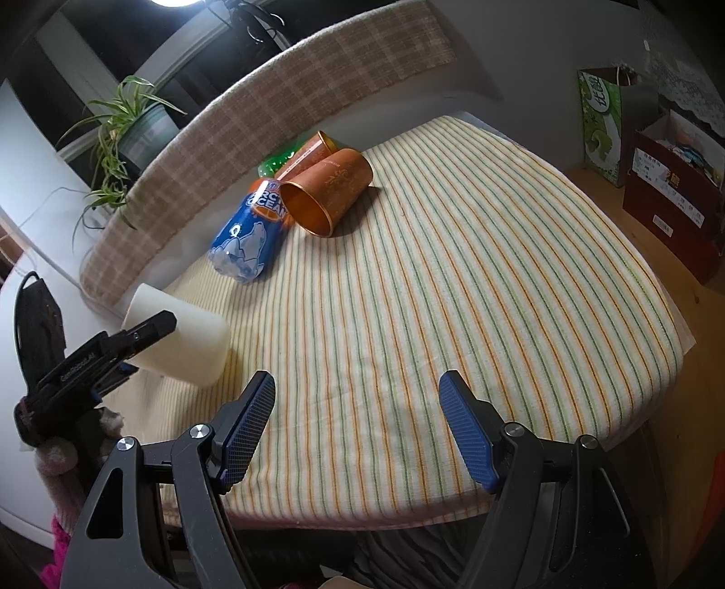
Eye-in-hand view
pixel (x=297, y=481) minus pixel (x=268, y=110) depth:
-16.7 centimetres
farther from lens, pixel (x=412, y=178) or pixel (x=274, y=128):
pixel (x=274, y=128)
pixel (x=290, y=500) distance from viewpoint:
15.0 centimetres
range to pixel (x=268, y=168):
36.2 centimetres
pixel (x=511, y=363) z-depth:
13.8 centimetres
